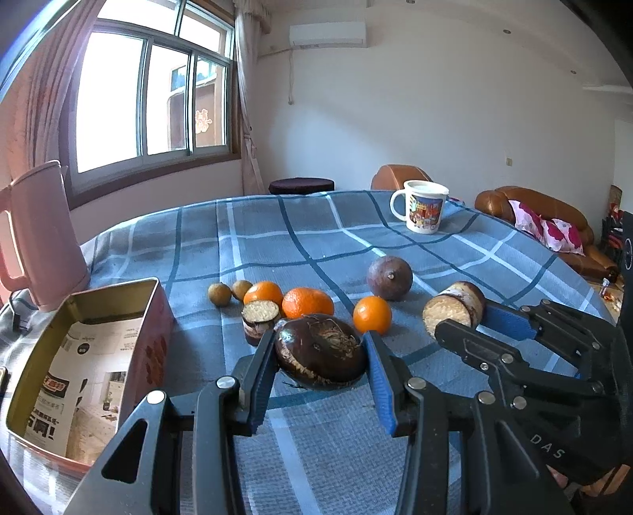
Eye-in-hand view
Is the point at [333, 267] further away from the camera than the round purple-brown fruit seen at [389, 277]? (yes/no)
yes
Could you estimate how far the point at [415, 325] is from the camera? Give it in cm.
22.4 cm
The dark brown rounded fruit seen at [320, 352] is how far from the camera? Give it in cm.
9.4 cm
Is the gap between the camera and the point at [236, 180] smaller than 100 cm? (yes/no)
no
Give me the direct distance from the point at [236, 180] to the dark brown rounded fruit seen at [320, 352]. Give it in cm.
246.3 cm
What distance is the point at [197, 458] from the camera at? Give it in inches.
1.7 in
